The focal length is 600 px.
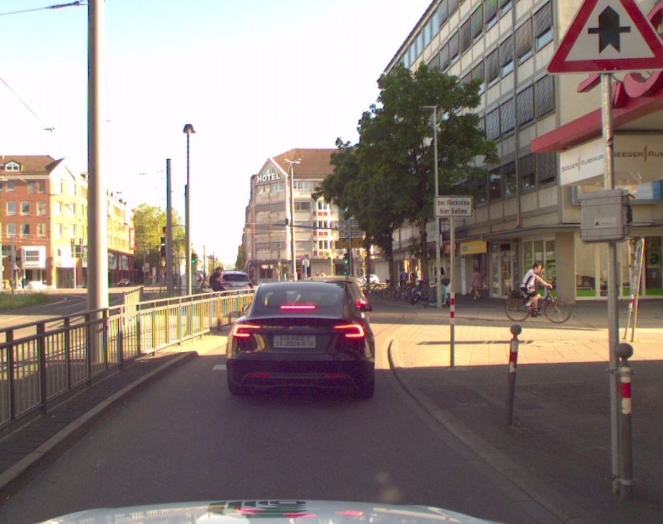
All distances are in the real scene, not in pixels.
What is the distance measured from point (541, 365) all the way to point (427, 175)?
860 inches

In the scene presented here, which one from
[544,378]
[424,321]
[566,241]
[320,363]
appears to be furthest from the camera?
[566,241]

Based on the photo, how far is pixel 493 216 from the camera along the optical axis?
111ft

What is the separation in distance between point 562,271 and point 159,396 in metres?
22.8

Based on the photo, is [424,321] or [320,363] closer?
[320,363]

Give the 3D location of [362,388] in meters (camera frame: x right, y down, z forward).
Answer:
(0.32, 1.55, 7.54)

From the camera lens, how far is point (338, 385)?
6.93 metres

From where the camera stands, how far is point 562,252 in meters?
26.8

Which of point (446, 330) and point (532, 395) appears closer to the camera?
point (532, 395)

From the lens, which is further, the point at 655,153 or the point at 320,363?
the point at 655,153

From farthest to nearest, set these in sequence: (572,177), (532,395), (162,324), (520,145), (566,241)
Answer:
(520,145) → (566,241) → (162,324) → (572,177) → (532,395)

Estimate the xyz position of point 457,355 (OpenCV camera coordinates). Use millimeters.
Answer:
(2122, 1639, 11018)

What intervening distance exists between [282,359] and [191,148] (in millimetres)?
7497

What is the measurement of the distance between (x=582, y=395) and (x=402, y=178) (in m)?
22.4

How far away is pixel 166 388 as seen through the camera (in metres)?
7.81

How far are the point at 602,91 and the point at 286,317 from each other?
12.9ft

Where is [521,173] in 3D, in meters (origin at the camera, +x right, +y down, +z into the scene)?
(8.79, -4.19, 30.62)

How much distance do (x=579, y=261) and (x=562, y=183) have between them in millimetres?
22630

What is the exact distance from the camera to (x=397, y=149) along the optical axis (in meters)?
30.5

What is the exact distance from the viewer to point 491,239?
30.4 meters

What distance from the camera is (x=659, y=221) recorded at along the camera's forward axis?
25283mm

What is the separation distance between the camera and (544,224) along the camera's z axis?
24.8m

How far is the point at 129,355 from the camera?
8923mm
